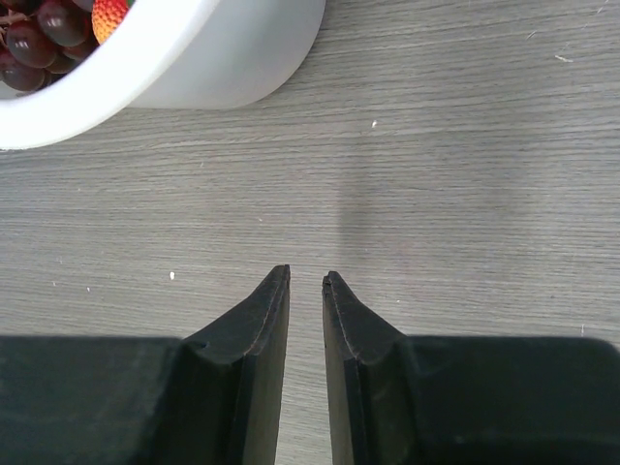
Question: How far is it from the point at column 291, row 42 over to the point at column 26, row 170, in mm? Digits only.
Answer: 243

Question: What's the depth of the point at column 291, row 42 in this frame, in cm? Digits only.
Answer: 17.2

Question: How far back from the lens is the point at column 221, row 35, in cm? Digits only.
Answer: 11.5

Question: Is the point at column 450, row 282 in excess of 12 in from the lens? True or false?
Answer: false

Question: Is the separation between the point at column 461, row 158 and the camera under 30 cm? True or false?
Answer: true

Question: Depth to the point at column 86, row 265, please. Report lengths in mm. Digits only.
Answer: 290

